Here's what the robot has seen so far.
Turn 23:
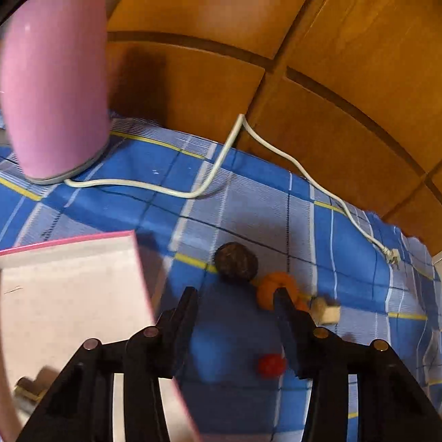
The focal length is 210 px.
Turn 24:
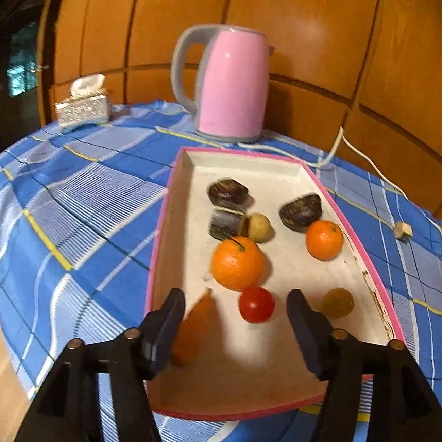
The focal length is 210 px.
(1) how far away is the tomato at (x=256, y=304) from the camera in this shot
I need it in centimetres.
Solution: 12.6 centimeters
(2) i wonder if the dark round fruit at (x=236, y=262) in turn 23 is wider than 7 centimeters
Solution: no
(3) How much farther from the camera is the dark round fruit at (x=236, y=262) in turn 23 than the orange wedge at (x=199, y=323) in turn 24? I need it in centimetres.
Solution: 7.2 centimeters
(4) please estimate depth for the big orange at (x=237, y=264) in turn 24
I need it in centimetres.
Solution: 14.4 centimeters
